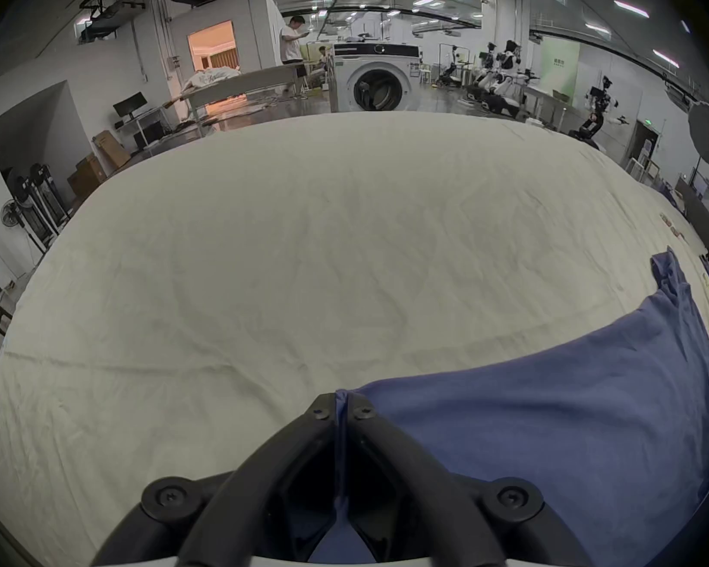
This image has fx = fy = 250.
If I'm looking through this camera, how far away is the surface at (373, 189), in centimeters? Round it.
26 cm or so.
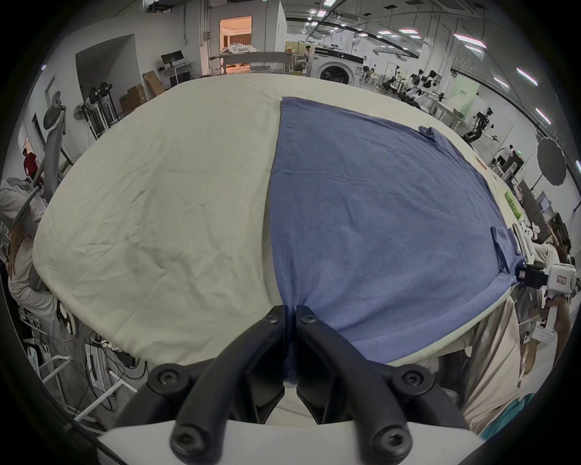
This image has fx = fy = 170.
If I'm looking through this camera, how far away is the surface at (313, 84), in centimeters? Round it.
54 cm or so.
